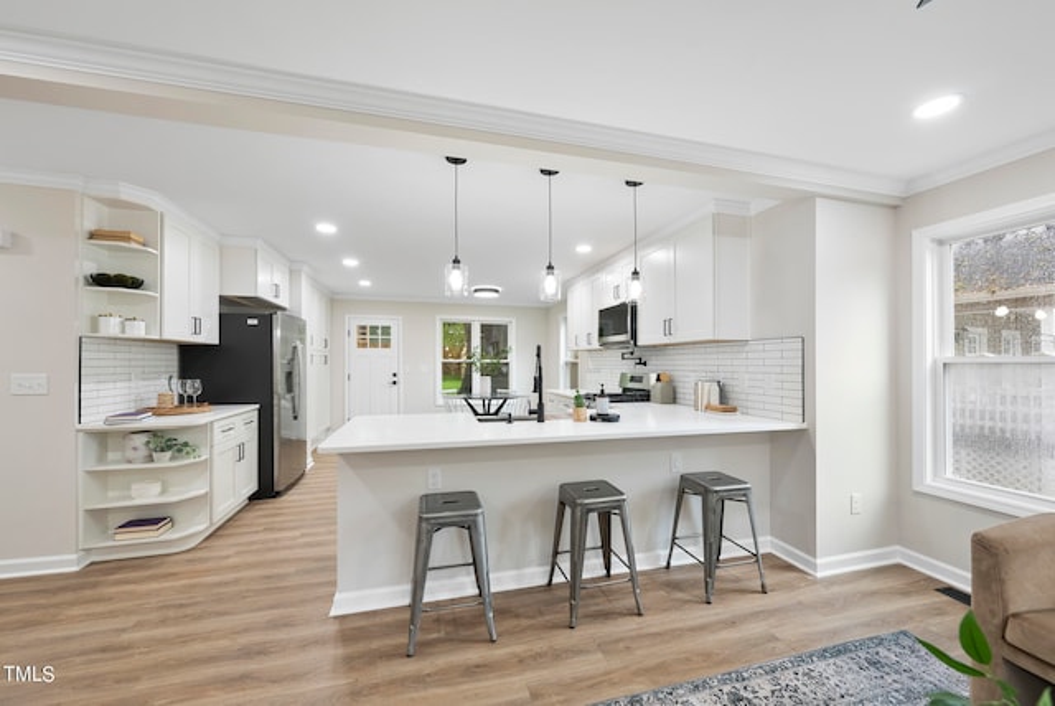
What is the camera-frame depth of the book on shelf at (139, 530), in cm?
303.3
